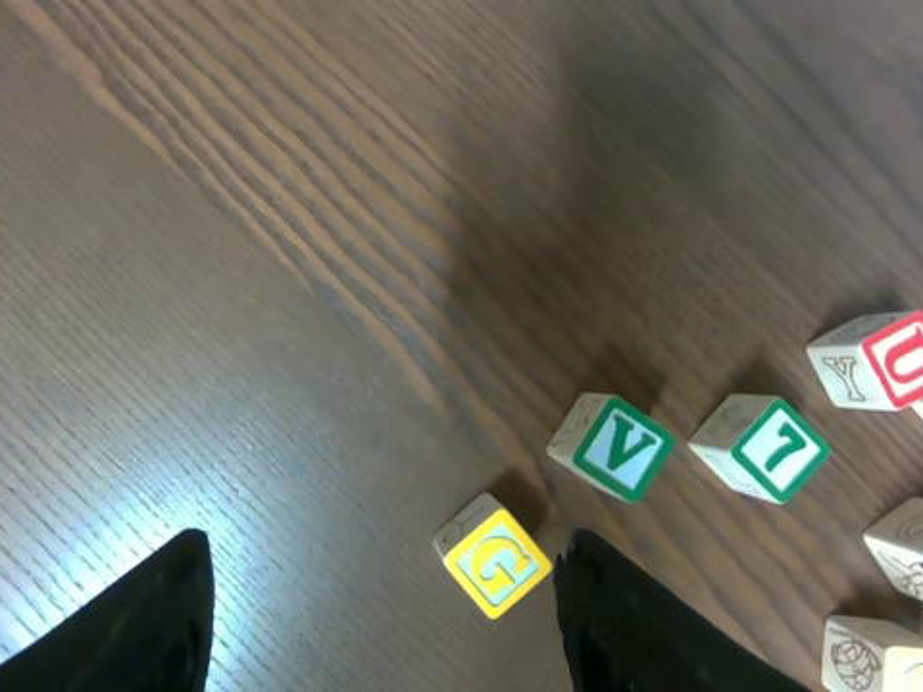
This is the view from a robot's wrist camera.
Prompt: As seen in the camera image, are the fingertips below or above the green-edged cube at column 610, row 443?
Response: below

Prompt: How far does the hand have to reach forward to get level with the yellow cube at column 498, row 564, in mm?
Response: around 98mm

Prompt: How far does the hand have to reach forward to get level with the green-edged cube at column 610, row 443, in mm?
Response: around 120mm

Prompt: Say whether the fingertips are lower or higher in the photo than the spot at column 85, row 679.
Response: higher

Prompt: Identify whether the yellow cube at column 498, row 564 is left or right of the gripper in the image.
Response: right

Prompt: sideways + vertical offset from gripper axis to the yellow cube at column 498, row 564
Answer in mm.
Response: 43mm to the right, 98mm down

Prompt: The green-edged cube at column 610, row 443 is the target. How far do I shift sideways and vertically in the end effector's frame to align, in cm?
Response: 8.5cm to the right, 6.1cm down

